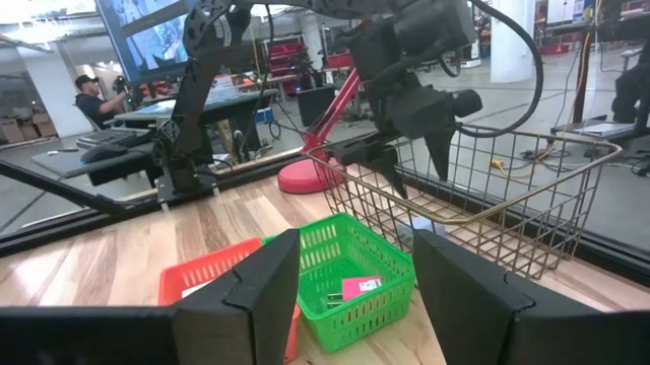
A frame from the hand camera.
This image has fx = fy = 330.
the orange basket seen at (197, 272) lateral side vs the fingertips: left
tool tip to the orange basket seen at (197, 272) along axis (centimetres): 21.0
fingertip approach offset of the green basket seen at (346, 252) (centimetres): 26.4
